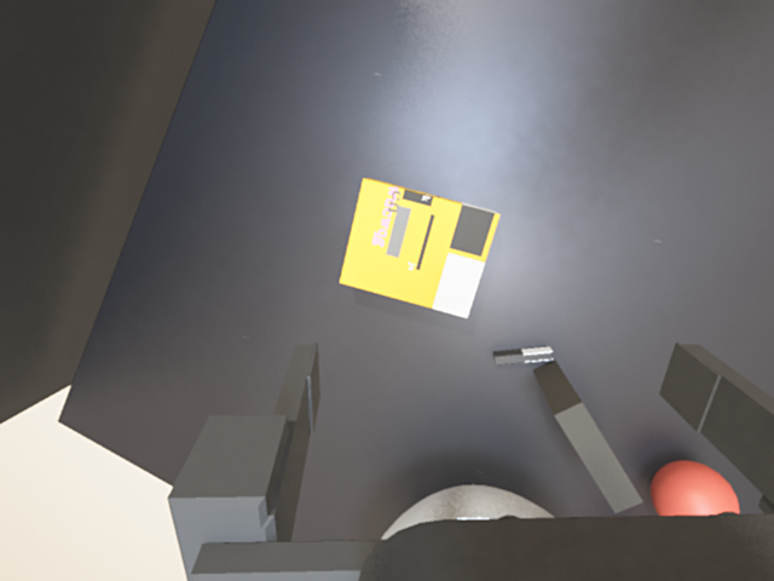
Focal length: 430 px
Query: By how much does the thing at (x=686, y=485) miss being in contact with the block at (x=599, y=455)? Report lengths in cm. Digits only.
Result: 4.4
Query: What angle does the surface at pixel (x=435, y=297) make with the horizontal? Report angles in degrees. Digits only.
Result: 0
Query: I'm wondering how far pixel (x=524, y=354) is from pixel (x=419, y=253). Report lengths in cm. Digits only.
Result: 14.1
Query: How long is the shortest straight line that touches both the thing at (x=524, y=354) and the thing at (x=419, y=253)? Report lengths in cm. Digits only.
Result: 5.4
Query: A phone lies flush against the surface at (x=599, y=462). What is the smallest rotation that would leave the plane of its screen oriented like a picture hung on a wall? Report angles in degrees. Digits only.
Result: 90
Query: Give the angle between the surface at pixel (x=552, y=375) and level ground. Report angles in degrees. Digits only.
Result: 90
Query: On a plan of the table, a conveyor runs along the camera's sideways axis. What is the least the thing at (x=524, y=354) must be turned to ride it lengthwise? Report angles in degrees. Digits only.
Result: 9
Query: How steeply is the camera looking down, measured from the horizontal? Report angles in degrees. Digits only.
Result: 74
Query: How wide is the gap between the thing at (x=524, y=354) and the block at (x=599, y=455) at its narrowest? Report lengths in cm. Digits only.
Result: 0.7
